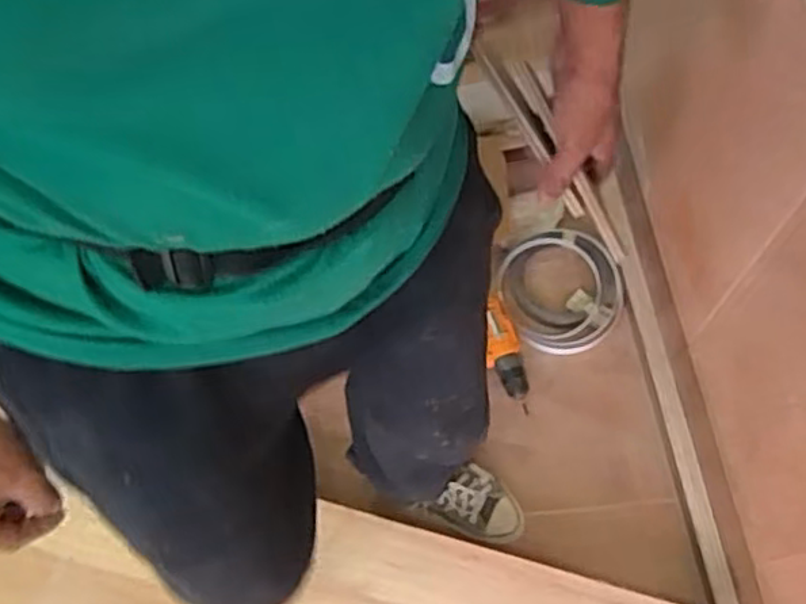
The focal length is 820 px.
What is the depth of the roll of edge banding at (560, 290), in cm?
144.2
